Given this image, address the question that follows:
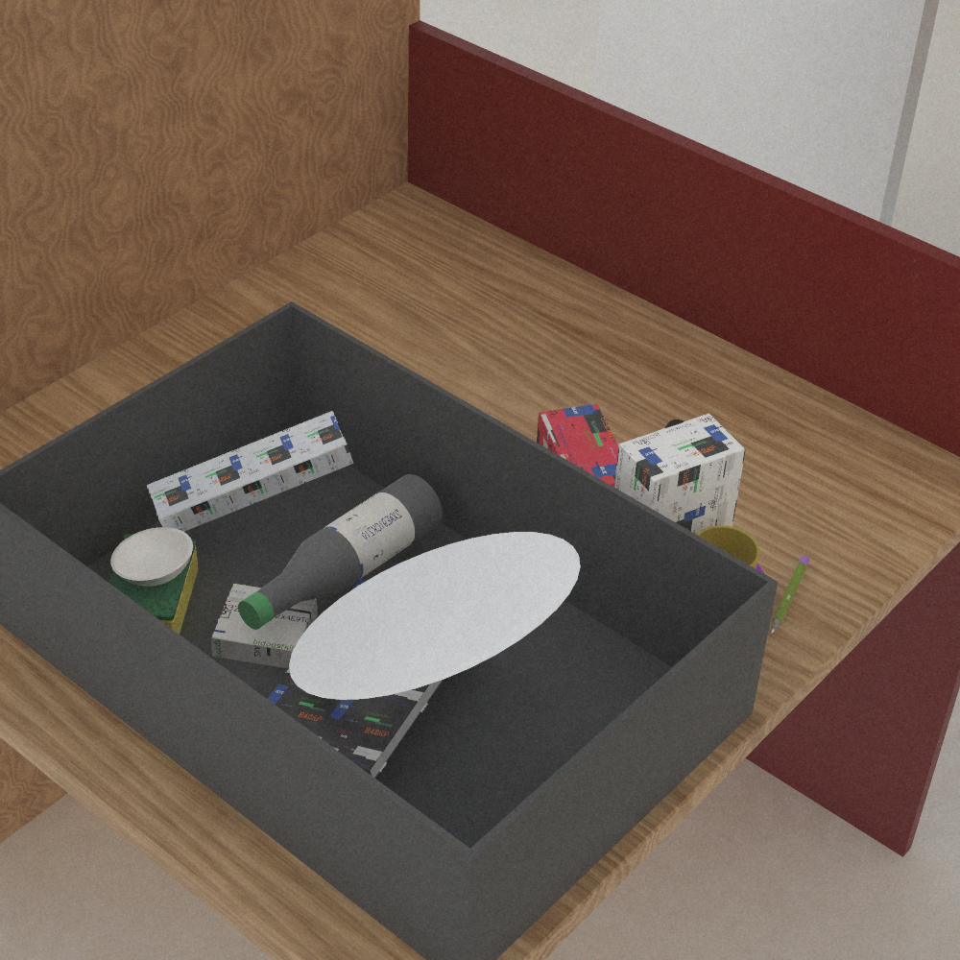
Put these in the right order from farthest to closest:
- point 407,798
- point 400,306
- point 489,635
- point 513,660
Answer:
1. point 400,306
2. point 513,660
3. point 407,798
4. point 489,635

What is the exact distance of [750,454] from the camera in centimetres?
195.8

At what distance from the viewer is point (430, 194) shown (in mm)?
2333

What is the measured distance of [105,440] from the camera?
1.721 m

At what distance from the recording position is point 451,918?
4.583 ft

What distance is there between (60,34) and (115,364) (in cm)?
39.8

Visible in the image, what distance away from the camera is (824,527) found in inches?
73.72

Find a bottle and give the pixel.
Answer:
(348, 548)

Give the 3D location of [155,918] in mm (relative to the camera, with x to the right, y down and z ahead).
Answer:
(-403, 544, 2246)

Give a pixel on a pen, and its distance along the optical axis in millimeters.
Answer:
(789,592), 1784 millimeters

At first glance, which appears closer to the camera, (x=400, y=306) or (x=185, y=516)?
(x=185, y=516)

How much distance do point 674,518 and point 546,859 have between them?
1.281ft

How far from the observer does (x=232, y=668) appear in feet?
5.548

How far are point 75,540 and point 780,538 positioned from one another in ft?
2.326

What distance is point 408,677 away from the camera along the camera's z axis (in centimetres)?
145.6

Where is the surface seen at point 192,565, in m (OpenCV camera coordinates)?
(-0.279, 0.083, 1.756)

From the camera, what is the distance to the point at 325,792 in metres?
1.437

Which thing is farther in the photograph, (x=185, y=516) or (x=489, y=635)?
(x=185, y=516)

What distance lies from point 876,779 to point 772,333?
630mm
